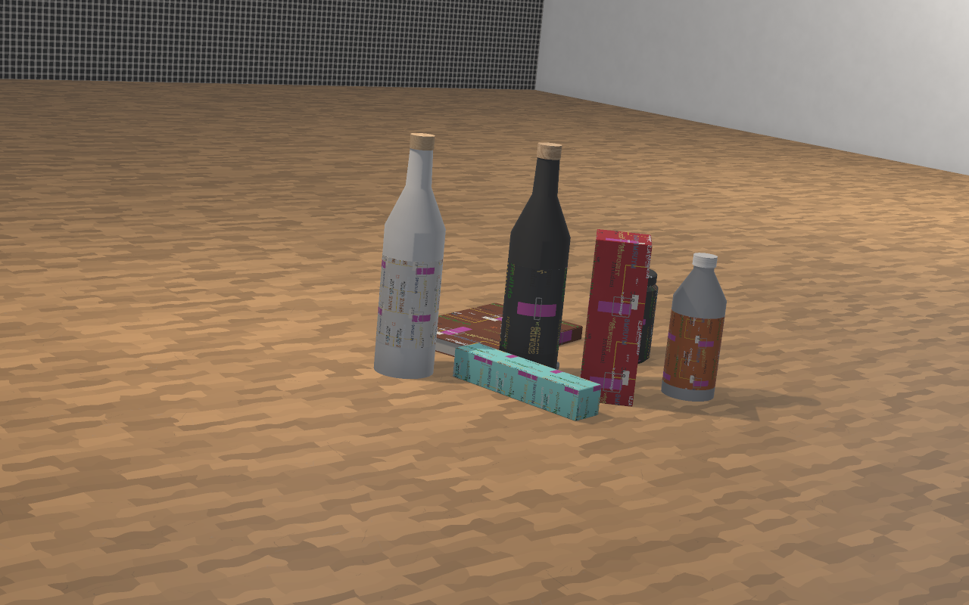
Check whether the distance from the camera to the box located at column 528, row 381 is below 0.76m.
no

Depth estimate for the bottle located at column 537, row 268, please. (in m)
about 1.73m

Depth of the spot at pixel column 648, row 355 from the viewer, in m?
about 1.92m

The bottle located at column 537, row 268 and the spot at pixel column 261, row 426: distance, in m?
about 0.41m

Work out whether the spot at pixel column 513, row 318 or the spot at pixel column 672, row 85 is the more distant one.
the spot at pixel column 672, row 85

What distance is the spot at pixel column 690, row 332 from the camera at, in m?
about 1.75m

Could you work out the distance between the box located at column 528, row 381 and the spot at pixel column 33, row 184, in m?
about 1.49m

